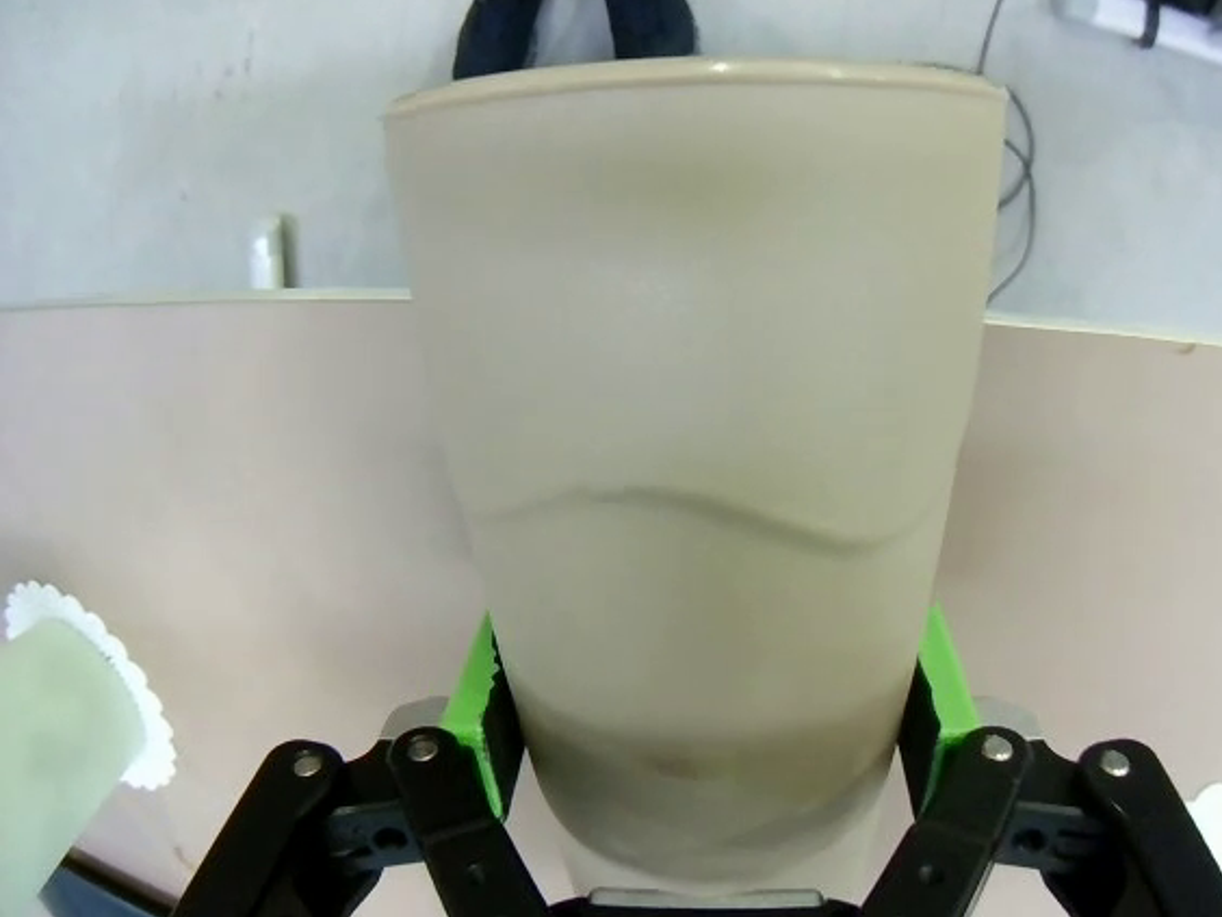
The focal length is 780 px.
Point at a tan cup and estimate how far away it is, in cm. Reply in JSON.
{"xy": [700, 278], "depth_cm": 6.8}
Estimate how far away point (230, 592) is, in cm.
19.9
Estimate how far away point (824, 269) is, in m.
0.069
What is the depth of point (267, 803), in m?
0.082
